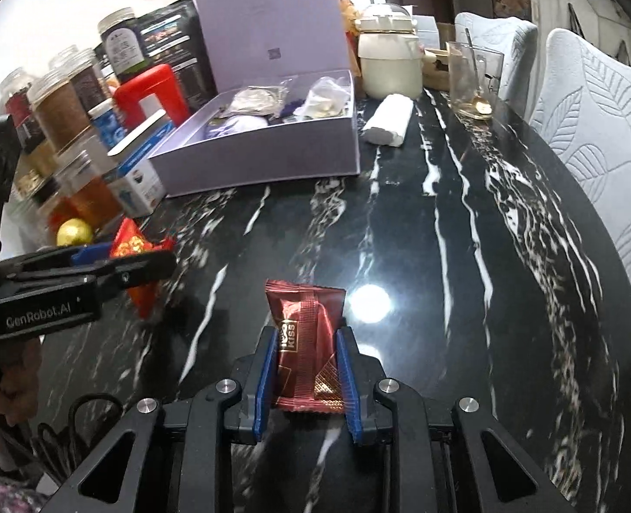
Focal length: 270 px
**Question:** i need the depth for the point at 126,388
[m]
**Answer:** 0.136m

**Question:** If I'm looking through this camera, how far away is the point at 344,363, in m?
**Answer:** 0.095m

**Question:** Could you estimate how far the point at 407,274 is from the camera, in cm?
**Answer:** 16.2cm

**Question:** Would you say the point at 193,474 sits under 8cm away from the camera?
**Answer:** yes

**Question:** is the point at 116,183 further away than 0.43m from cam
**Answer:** no

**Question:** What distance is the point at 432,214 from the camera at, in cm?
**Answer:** 19.2cm

